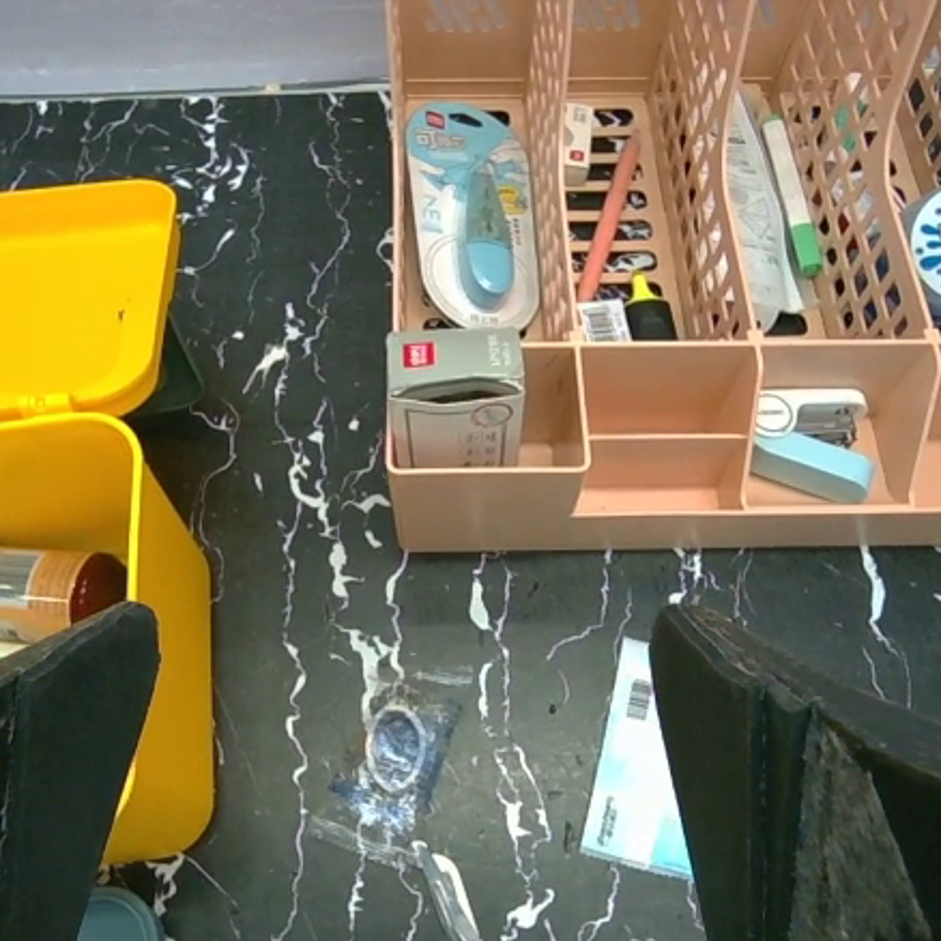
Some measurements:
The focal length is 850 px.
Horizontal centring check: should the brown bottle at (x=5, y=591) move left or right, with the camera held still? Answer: right
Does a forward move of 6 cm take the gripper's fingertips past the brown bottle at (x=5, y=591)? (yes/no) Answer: no
